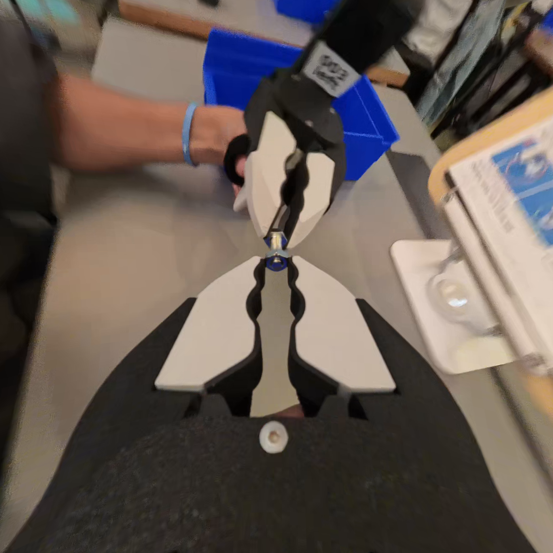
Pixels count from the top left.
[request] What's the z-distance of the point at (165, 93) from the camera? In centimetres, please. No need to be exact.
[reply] Roughly 43 centimetres.
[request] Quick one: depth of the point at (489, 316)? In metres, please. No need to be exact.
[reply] The point at (489, 316) sits about 0.39 metres away.
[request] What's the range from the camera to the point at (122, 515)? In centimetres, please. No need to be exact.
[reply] The point at (122, 515) sits about 4 centimetres away.
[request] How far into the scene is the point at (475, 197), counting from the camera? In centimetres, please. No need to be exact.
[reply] 28 centimetres from the camera.
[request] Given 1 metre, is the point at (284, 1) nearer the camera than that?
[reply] Yep.
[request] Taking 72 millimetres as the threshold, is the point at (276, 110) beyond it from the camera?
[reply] Yep.
